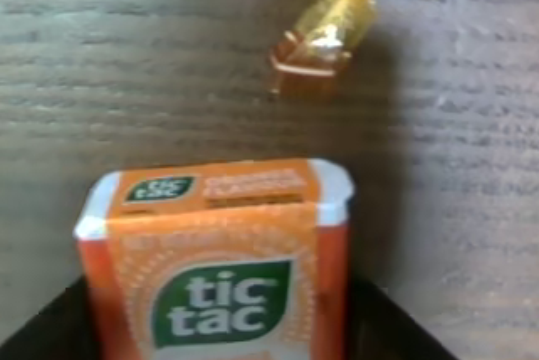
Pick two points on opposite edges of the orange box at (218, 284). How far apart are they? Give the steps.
True size ~ 3.6 cm
Opposite edges: (89, 284), (345, 284)
Apparent size = 345 - 89 = 256 px
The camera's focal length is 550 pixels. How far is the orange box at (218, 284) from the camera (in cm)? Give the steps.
Distance = focal length * true size / apparent size = 550 * 3.6 / 256 = 7.7 cm
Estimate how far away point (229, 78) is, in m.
0.082
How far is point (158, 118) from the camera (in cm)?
8.2
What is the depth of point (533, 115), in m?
0.082
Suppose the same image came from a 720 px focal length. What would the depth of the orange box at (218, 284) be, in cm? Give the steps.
Distance = focal length * true size / apparent size = 720 * 3.6 / 256 = 10.1 cm
